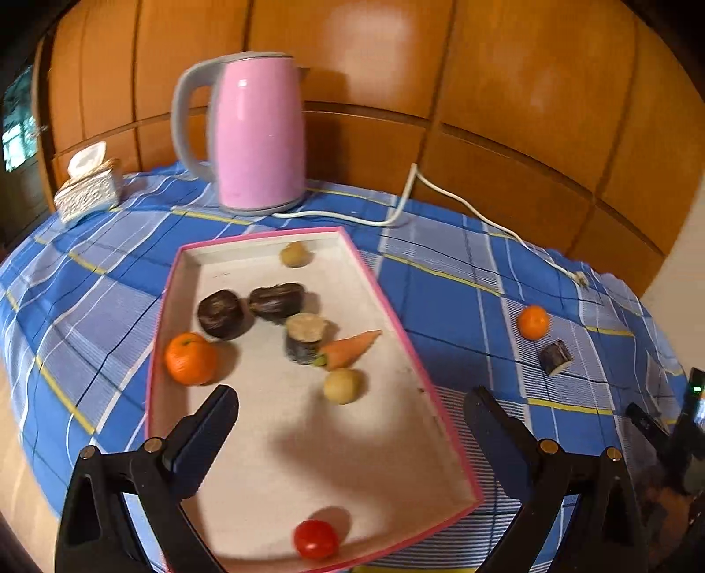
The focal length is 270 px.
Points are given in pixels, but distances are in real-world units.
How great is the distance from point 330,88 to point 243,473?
55.6cm

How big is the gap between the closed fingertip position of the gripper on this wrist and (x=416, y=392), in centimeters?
7.9

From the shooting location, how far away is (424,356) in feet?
0.769

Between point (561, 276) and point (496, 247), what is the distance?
0.426 feet

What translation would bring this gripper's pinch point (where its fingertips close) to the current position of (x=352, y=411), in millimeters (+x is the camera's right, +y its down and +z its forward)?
(2, 40, 54)

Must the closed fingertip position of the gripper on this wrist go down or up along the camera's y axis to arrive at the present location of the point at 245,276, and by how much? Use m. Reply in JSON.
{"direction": "up", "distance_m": 0.067}

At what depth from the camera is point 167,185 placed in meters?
0.451

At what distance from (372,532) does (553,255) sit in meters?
0.589

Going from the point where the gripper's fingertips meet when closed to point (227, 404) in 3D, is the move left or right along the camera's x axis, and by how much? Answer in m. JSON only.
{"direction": "left", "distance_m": 0.048}

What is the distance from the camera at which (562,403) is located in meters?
0.210

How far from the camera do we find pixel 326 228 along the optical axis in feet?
0.984

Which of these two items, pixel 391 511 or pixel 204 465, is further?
pixel 391 511

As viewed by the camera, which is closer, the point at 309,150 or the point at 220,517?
the point at 220,517

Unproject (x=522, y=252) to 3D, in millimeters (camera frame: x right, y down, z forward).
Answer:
(296, -94, 393)

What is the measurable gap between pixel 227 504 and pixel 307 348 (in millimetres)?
127

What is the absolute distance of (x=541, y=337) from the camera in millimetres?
279

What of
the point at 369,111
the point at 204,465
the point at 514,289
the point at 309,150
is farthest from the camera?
the point at 309,150

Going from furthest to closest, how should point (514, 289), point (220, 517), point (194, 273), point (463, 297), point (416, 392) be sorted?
point (514, 289), point (463, 297), point (194, 273), point (416, 392), point (220, 517)

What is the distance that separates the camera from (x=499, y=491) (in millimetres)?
148

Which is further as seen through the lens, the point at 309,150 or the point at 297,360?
the point at 309,150

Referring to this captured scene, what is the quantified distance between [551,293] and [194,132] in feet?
2.686

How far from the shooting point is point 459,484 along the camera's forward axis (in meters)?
0.134

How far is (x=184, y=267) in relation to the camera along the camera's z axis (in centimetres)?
25.2

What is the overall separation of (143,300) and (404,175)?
471 millimetres

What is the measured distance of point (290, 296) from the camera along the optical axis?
21.2 cm

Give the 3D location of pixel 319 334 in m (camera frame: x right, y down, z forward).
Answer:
(-0.023, 0.021, 0.199)

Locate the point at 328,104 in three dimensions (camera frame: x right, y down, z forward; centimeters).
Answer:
(-4.0, -37.4, 39.9)
